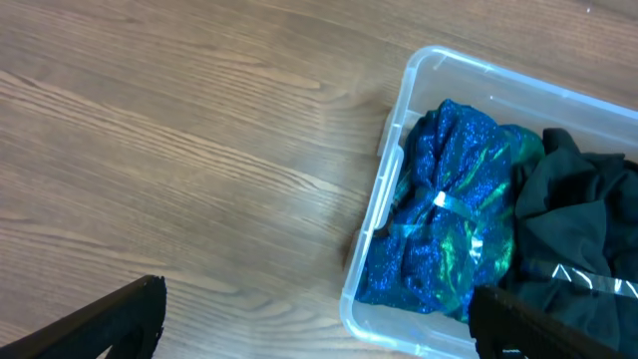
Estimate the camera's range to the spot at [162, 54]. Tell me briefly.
Depth: 42.3 cm.
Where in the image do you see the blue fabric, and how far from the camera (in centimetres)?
[450, 219], 30.8 cm
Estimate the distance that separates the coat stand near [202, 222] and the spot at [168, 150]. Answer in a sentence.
I don't see the coat stand anywhere in the frame.
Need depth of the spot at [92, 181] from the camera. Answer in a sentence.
It's 40.0 cm away.
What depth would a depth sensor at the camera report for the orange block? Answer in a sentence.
No orange block in view, so I can't say.
